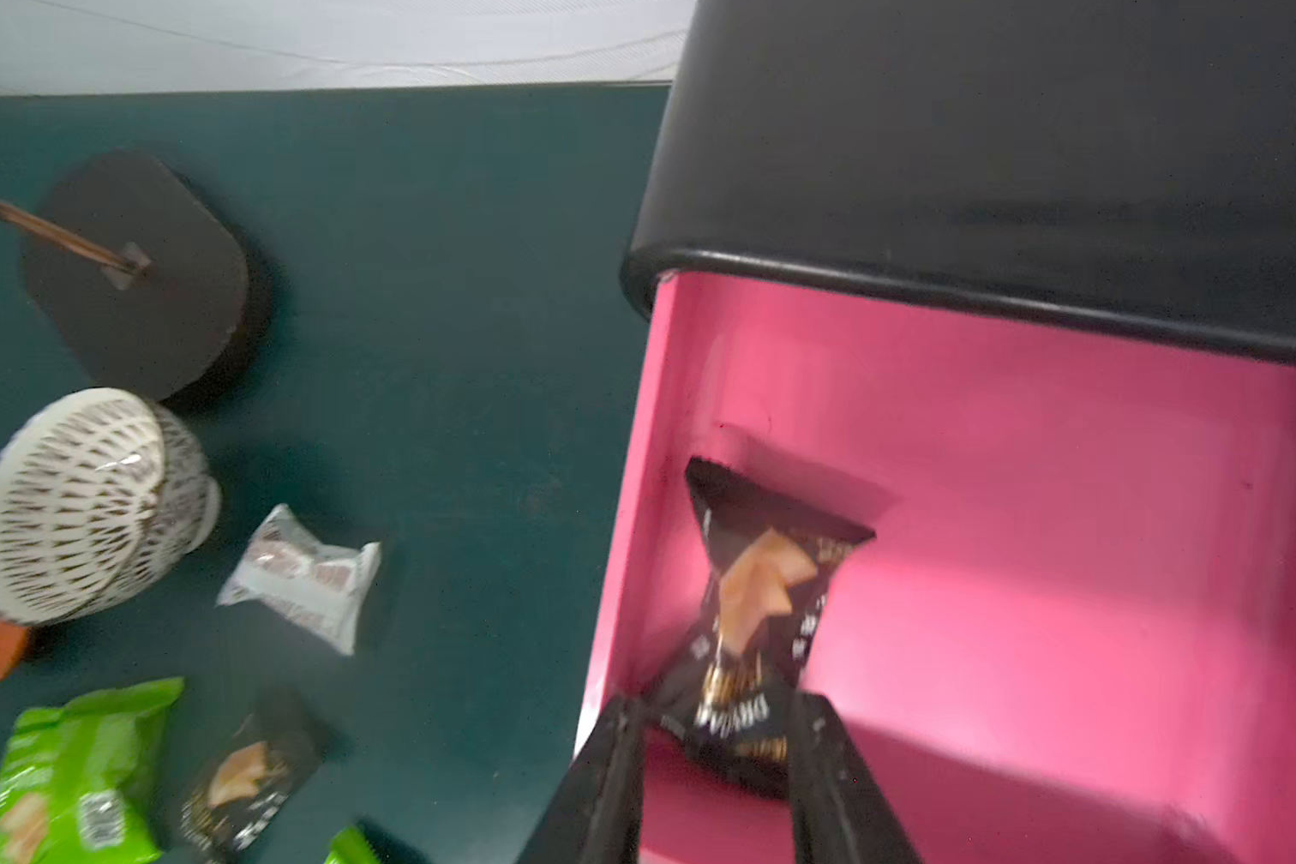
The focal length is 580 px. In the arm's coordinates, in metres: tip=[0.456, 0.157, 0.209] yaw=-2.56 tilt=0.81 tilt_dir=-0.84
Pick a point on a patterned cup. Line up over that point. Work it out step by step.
Patterned cup: at (85, 503)
Spot straight below the gripper: (736, 693)
Error right in the image ≈ -0.368 m
Error up in the image ≈ 0.073 m
Image right, in the arm's axes = (cos(yaw), sin(yaw)) = (cos(-2.56), sin(-2.56)) = (-0.836, -0.549)
Image up, in the arm's axes = (-sin(yaw), cos(yaw)) = (0.549, -0.836)
Move = error right * image right + error up * image up = -0.368 * (-0.836, -0.549) + 0.073 * (0.549, -0.836) = (0.348, 0.141) m
New position = tip + move = (0.456, 0.157) + (0.348, 0.141) = (0.804, 0.298) m
Distance to move = sqrt(0.348^2 + 0.141^2) = 0.375 m
Lined up already (within 0.02 m)? 0.375 >= 0.02, so no
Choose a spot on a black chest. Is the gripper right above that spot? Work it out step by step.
Black chest: at (1062, 87)
Spot straight below the gripper: (736, 693)
Error right in the image ≈ 0.087 m
Error up in the image ≈ 0.133 m
Image right, in the arm's axes = (cos(yaw), sin(yaw)) = (cos(-2.56), sin(-2.56)) = (-0.836, -0.549)
Image up, in the arm's axes = (-sin(yaw), cos(yaw)) = (0.549, -0.836)
Move = error right * image right + error up * image up = 0.087 * (-0.836, -0.549) + 0.133 * (0.549, -0.836) = (0.000, -0.159) m
New position = tip + move = (0.456, 0.157) + (0.000, -0.159) = (0.456, -0.002) m
Distance to move = sqrt(0.000^2 + (-0.159)^2) = 0.159 m
Lined up (within 0.02 m)? 0.159 >= 0.02, so no
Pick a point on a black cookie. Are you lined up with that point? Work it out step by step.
Black cookie: at (763, 611)
Spot straight below the gripper: (736, 693)
Error right in the image ≈ 0.008 m
Error up in the image ≈ 0.021 m
Image right, in the arm's axes = (cos(yaw), sin(yaw)) = (cos(-2.56), sin(-2.56)) = (-0.836, -0.549)
Image up, in the arm's axes = (-sin(yaw), cos(yaw)) = (0.549, -0.836)
Move = error right * image right + error up * image up = 0.008 * (-0.836, -0.549) + 0.021 * (0.549, -0.836) = (0.005, -0.022) m
New position = tip + move = (0.456, 0.157) + (0.005, -0.022) = (0.461, 0.135) m
Distance to move = sqrt(0.005^2 + (-0.022)^2) = 0.023 m
Lined up (within 0.02 m)? 0.023 >= 0.02, so no
